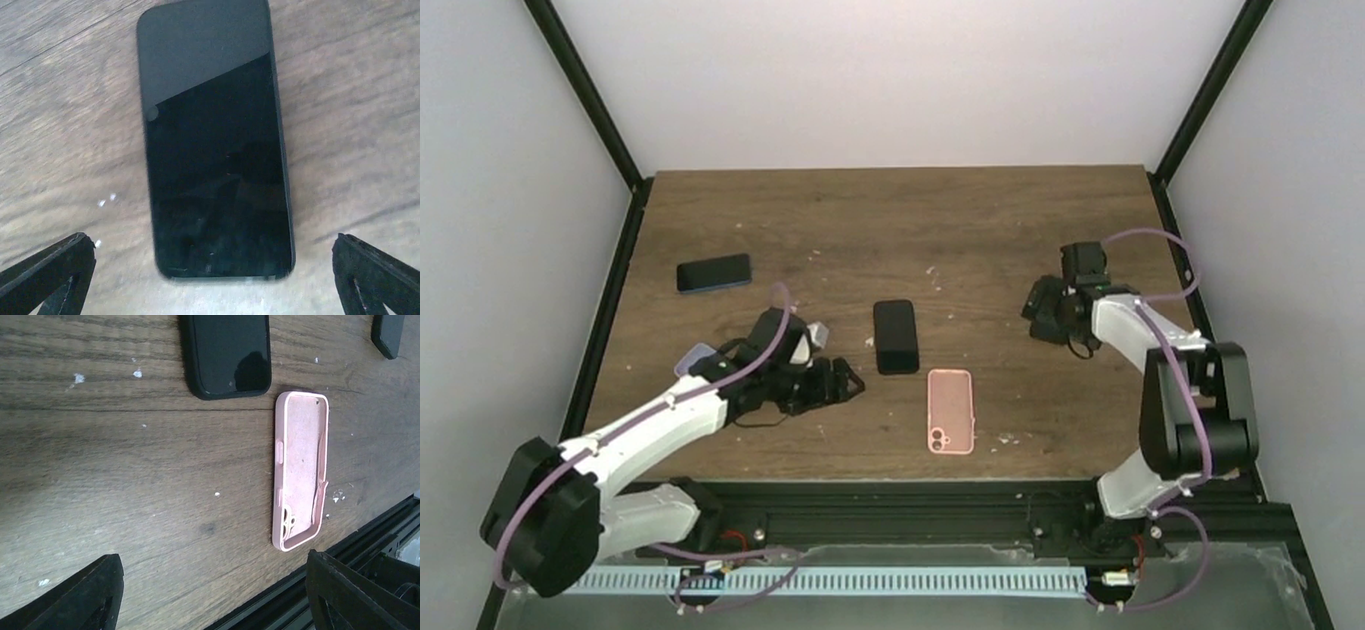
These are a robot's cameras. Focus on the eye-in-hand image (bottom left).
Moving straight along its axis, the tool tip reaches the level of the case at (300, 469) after 0.167 m.
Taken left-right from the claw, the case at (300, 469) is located 0.088 m right.
